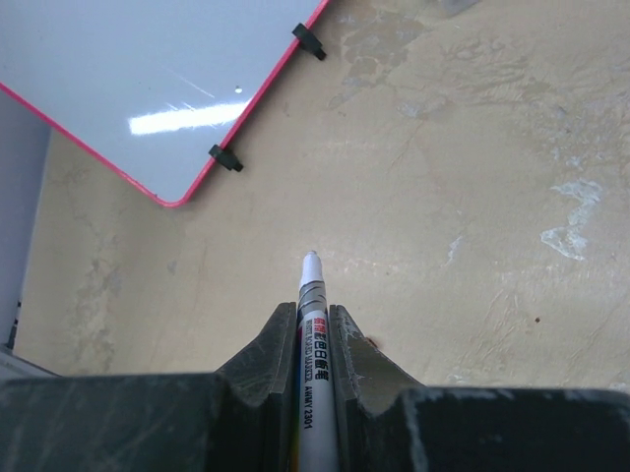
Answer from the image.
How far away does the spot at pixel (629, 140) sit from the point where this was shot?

approx. 30 centimetres

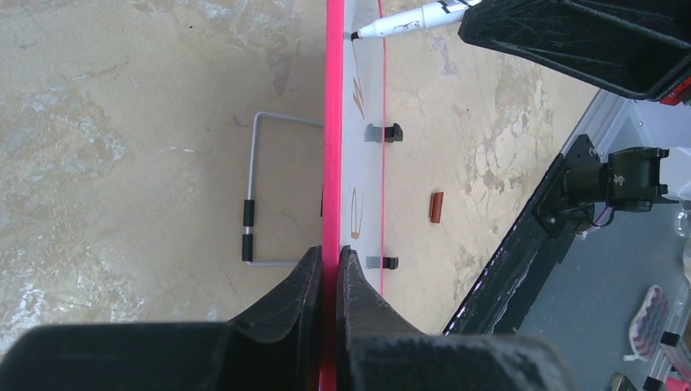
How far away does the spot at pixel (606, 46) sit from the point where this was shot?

approx. 14 centimetres

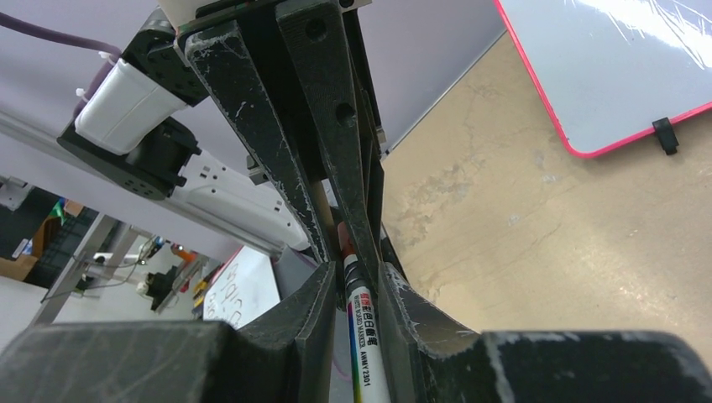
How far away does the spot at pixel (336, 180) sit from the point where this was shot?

approx. 15 centimetres

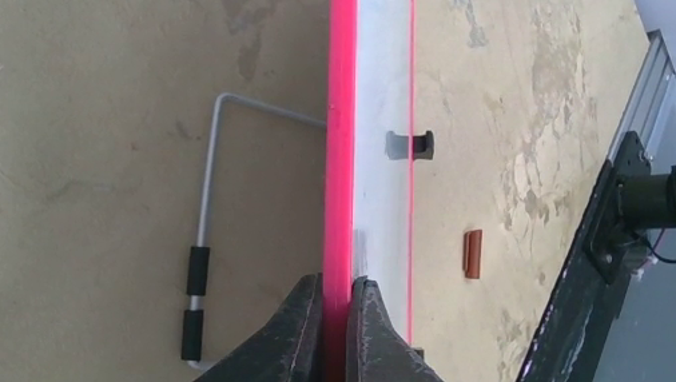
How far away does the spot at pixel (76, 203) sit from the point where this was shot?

approx. 28 centimetres

